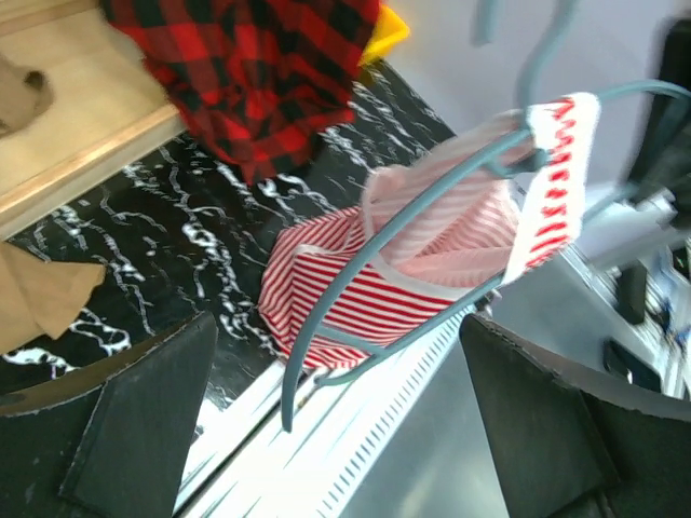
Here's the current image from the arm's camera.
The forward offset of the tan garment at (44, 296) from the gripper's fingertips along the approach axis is 0.155m.
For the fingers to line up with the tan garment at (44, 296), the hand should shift 0.294m left.
